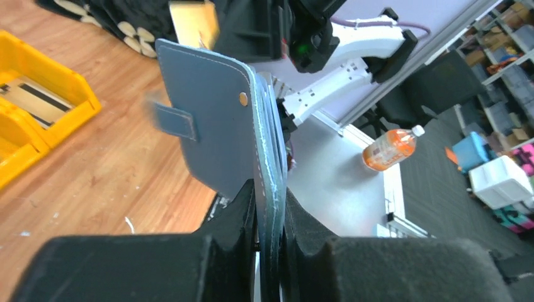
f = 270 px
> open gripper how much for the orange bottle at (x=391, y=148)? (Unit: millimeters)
Probably around 100 millimeters.
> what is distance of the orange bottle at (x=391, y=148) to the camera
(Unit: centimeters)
Estimated at 85.0 centimeters.
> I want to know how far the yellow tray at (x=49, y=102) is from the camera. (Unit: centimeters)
Around 49.3 centimeters.
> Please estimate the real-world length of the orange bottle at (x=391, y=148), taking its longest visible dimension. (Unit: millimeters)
It comes to about 209 millimeters.
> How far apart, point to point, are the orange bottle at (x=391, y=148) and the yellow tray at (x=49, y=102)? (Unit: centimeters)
Approximately 86.6 centimeters.
